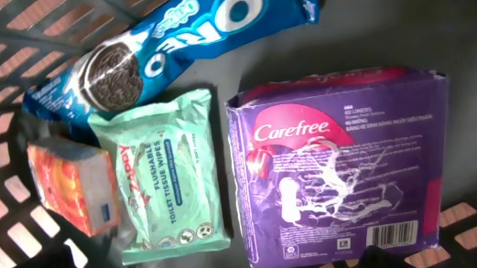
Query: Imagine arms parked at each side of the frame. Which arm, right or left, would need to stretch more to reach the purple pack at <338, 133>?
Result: Left
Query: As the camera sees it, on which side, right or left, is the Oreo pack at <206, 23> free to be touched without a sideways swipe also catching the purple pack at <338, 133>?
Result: Left
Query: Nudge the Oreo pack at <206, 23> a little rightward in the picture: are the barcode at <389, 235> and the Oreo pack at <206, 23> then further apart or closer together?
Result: Closer together
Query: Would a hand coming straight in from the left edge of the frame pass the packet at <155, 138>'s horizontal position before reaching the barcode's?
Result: Yes
